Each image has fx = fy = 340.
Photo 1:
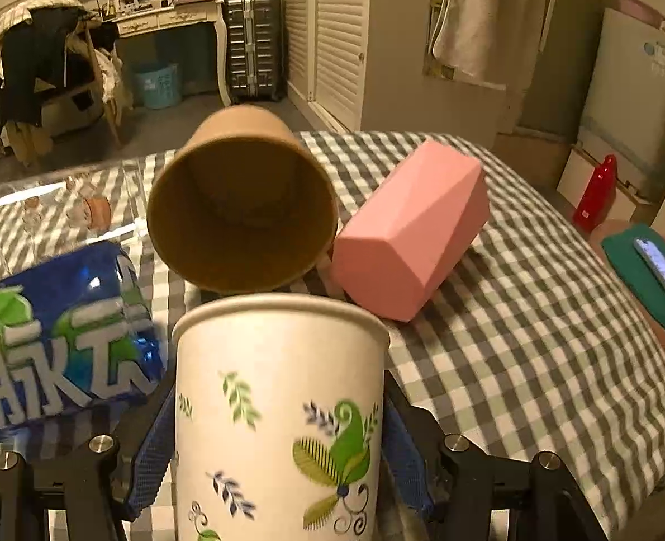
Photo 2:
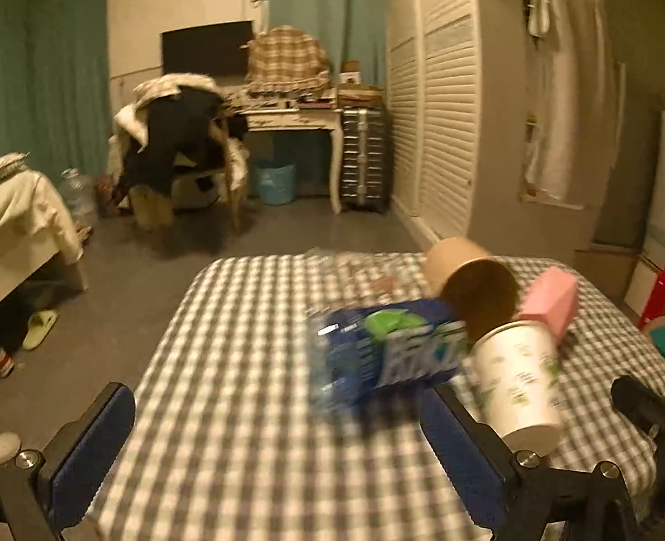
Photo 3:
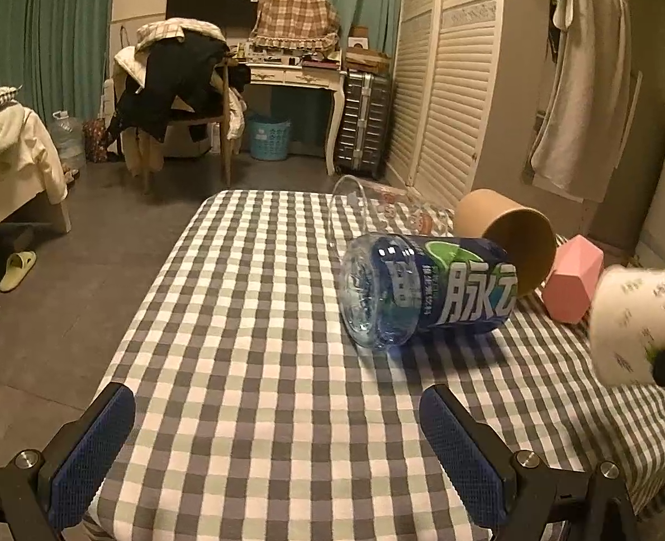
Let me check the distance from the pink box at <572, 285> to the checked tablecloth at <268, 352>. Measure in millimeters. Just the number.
262
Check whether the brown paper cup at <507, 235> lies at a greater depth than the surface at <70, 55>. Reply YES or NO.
NO
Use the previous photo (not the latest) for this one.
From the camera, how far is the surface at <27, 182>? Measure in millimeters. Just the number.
828
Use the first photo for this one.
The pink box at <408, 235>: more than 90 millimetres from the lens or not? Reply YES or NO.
YES
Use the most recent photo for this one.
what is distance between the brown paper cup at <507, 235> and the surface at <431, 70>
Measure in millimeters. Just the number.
1653
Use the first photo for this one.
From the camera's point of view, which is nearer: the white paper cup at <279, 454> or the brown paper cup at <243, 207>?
white paper cup
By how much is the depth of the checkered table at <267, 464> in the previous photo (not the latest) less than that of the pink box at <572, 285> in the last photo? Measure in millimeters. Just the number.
65
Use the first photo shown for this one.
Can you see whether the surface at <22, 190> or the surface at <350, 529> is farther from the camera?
surface at <22, 190>
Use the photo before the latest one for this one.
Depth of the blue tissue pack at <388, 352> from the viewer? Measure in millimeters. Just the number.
213
